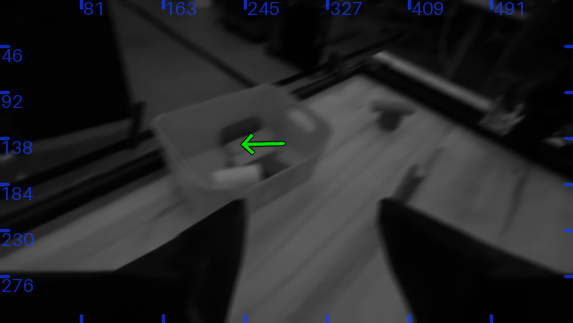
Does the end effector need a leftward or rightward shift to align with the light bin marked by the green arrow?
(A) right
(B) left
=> B
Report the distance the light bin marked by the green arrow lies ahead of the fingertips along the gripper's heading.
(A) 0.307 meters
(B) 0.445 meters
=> A
